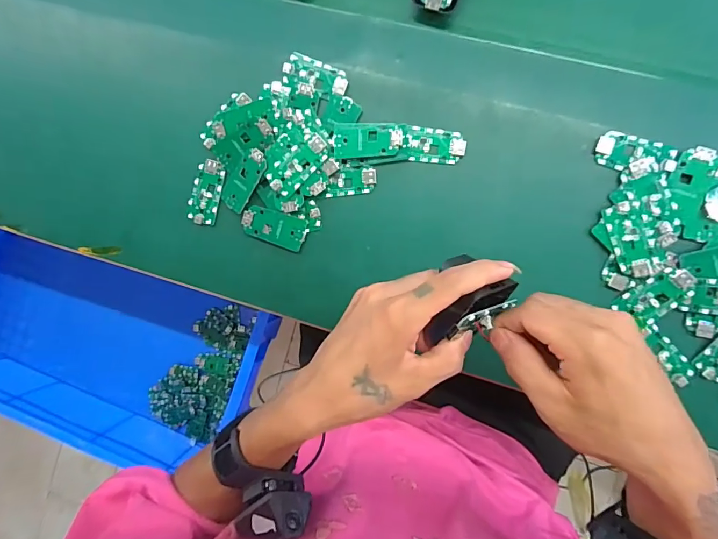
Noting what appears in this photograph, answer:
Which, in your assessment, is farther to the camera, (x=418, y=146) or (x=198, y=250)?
(x=198, y=250)

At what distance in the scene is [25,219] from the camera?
44.8cm

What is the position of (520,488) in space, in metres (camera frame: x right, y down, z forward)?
(0.174, 0.237, 0.465)

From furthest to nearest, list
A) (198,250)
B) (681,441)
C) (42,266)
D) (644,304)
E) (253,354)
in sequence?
(42,266) → (253,354) → (198,250) → (644,304) → (681,441)

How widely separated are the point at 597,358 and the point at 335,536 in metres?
0.215

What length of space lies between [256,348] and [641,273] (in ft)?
1.736

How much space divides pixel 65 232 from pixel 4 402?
525mm

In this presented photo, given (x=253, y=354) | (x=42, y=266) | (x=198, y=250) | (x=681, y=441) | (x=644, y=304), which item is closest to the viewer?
(x=681, y=441)

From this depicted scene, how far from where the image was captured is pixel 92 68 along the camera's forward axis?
1.479 ft

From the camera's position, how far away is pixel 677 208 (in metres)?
0.370

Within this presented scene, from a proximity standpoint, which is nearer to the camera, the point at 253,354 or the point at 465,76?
the point at 465,76

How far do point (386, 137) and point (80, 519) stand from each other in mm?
402

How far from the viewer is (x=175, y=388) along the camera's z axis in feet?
2.728

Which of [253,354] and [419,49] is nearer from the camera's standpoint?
[419,49]

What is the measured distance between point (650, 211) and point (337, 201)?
0.896 ft

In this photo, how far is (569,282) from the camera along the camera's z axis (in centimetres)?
39.8

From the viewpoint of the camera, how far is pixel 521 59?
38.8 centimetres

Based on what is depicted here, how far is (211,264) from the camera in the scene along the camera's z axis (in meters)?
0.434

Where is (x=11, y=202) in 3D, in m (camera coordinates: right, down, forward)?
(-0.377, -0.073, 0.446)

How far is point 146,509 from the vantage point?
313 mm

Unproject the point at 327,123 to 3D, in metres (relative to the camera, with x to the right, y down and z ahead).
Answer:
(-0.030, -0.138, 0.400)

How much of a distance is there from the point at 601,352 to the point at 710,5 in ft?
1.572

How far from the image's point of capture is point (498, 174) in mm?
407
